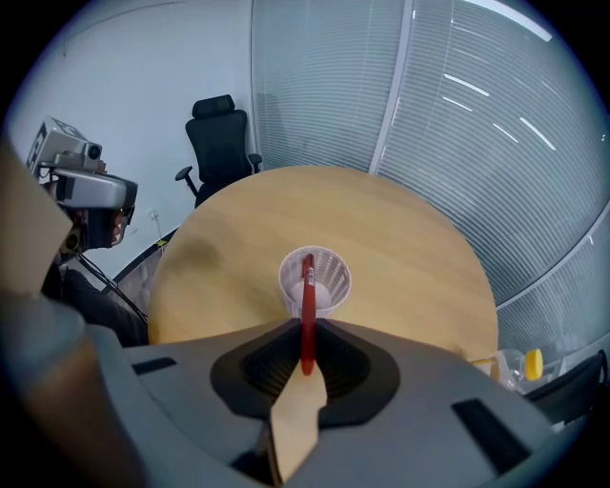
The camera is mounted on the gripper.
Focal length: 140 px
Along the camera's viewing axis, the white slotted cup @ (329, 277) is 9 in out.
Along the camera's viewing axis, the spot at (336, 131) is 25 in out.
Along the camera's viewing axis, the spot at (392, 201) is 19 in out.
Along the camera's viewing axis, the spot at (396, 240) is 14 in out.
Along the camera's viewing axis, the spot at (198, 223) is 13 in out.
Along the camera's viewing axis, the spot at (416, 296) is 10 in out.
